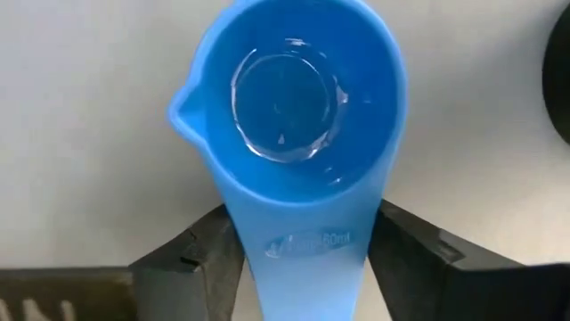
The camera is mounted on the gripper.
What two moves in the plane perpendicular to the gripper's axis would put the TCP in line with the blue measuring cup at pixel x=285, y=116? left by 0.4 inches and up by 1.3 inches
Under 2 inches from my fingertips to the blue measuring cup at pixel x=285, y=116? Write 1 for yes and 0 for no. 1
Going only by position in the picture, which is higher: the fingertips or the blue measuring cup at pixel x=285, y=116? the blue measuring cup at pixel x=285, y=116
